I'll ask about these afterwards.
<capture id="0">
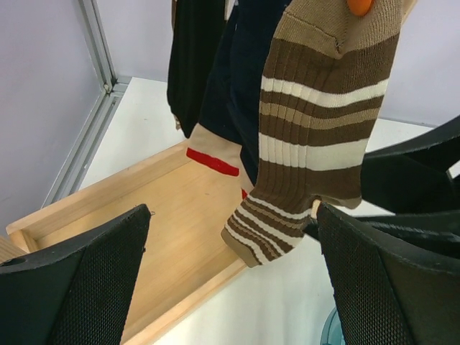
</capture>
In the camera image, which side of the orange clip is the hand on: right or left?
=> left
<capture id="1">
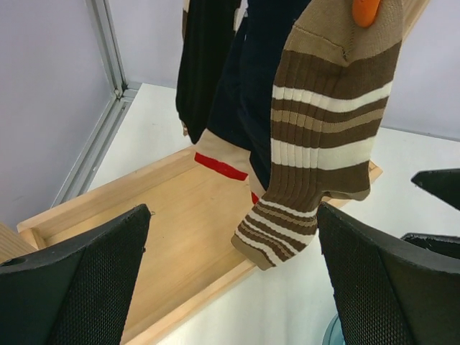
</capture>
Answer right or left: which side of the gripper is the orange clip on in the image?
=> right
